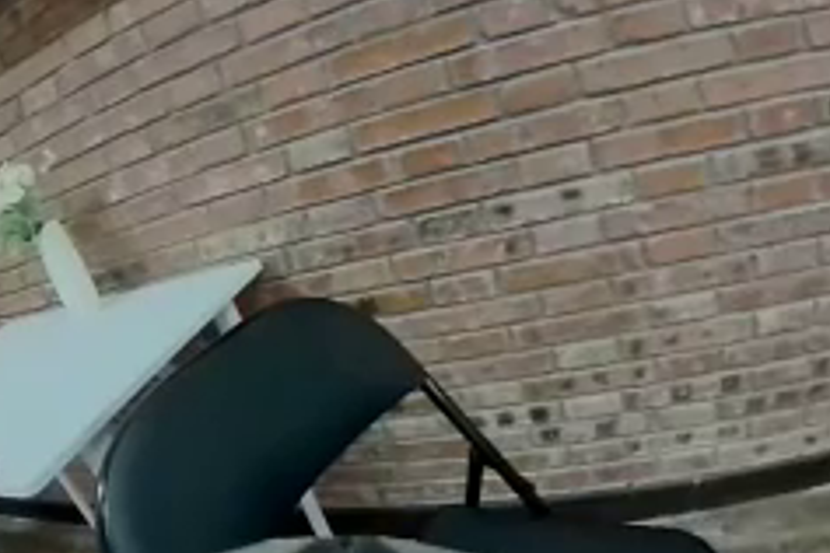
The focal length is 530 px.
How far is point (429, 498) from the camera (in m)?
1.13
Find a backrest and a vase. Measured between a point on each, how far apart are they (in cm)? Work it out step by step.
Backrest: at (218, 453), depth ~ 46.9 cm
Vase: at (64, 267), depth ~ 98.0 cm
Gap in the image plane ~ 47.1 cm
Depth gap = 98.0 - 46.9 = 51.1 cm
Straight-line distance = sqrt(gap in the image plane**2 + depth gap**2) = sqrt(47.1**2 + 51.1**2) = 69.5 cm
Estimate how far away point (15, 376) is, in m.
0.81
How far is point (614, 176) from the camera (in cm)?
76.9
